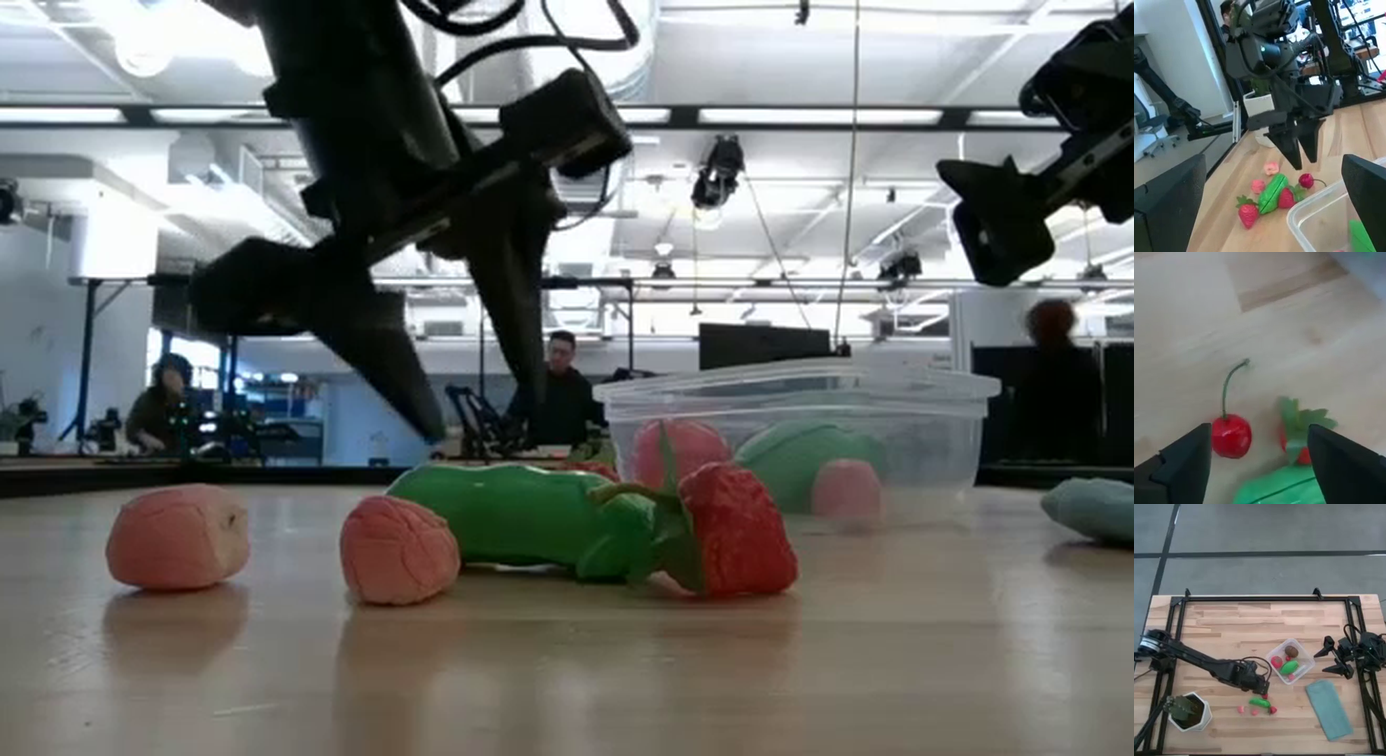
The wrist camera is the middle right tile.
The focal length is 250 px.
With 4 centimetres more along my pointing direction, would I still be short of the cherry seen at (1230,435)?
no

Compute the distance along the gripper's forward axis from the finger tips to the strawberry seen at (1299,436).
around 3.3 centimetres

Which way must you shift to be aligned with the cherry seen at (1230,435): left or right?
left

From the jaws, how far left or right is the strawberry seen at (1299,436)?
2.6 centimetres right

